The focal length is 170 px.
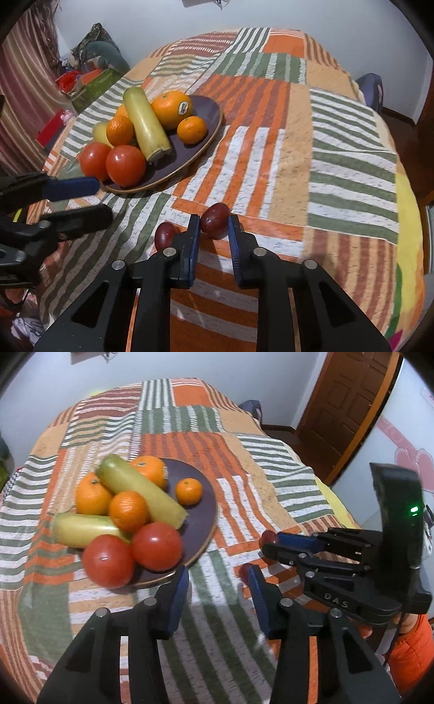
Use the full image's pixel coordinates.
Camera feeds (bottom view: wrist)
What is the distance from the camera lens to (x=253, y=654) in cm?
12.1

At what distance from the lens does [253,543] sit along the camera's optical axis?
19.8cm

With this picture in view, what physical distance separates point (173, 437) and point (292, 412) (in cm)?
204.1

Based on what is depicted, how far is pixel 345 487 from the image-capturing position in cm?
96.3

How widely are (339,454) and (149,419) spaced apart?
6.048 ft

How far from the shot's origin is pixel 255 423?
43.7 centimetres

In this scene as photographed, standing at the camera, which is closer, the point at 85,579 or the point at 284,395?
the point at 85,579

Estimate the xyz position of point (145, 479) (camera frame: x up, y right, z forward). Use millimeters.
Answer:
(49, -73, 160)

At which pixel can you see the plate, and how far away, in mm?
(203, 503), 207 mm

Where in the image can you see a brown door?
[344, 402]

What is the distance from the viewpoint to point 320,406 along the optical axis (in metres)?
1.265

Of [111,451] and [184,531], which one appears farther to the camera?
[111,451]

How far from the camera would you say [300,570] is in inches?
4.87

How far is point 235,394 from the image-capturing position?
116.4 cm

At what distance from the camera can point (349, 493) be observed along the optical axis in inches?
36.98

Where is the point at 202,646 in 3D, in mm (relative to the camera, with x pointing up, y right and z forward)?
(-107, -13, 126)

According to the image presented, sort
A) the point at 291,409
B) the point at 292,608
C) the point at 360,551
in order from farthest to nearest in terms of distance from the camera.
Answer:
the point at 291,409
the point at 360,551
the point at 292,608

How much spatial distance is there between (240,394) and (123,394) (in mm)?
1260

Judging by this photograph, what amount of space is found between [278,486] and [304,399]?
6.802 ft
